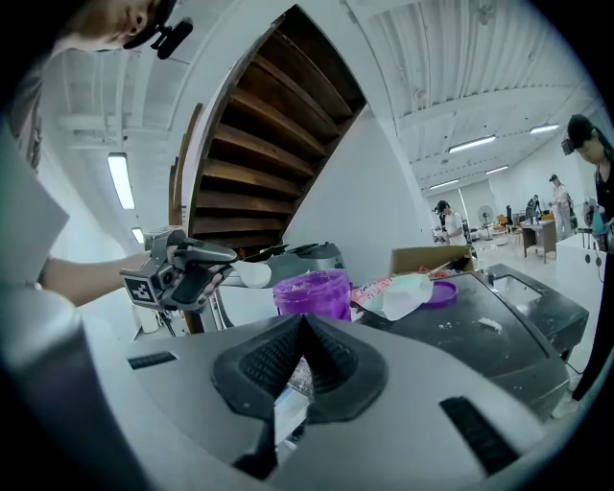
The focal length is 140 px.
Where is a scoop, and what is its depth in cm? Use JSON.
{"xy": [254, 275], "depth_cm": 20.5}
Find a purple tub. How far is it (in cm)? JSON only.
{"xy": [315, 292], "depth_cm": 23.8}
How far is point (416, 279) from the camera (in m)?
0.345
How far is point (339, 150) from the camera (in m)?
1.480
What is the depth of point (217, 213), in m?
1.278
